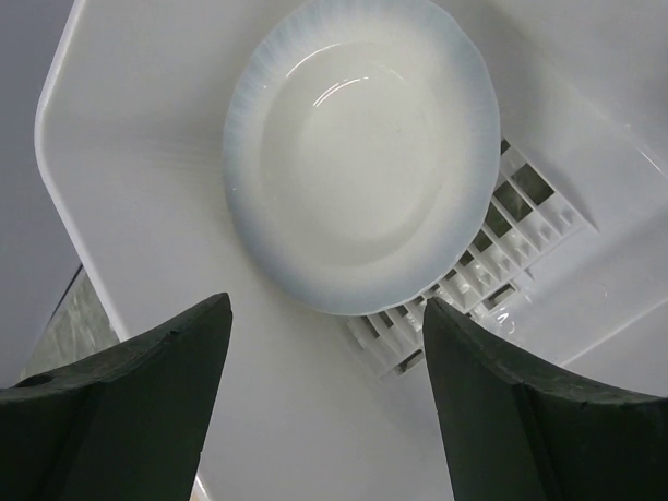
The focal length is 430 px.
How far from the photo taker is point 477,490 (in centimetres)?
8.7

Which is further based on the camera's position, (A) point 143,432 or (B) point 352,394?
(B) point 352,394

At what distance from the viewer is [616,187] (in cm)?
23.1

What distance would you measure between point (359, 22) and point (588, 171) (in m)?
0.177

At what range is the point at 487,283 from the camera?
268mm

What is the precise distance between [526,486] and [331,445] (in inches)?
8.81

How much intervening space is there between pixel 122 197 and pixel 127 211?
1.2cm

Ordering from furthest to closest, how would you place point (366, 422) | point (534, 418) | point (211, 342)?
point (366, 422)
point (211, 342)
point (534, 418)

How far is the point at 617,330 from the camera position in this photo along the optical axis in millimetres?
241

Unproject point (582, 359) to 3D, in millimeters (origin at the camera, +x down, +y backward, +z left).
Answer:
(67, -258, -152)

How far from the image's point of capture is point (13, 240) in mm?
502

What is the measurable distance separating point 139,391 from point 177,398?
0.020 m

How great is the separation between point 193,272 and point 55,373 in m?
0.216

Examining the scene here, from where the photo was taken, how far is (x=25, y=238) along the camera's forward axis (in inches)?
20.08

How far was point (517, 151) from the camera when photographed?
0.256 m

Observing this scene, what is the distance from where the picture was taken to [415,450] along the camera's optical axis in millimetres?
298

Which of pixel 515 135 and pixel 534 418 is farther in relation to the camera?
pixel 515 135

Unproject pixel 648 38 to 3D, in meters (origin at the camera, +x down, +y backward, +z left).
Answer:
(-0.105, -0.209, -0.156)

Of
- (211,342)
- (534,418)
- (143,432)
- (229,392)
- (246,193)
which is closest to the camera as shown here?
(534,418)

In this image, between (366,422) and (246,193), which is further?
(246,193)

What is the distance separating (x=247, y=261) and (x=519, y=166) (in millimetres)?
201

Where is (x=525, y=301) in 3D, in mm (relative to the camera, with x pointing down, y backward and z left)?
(31, -260, -117)

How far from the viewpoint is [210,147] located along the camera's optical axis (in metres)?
0.371
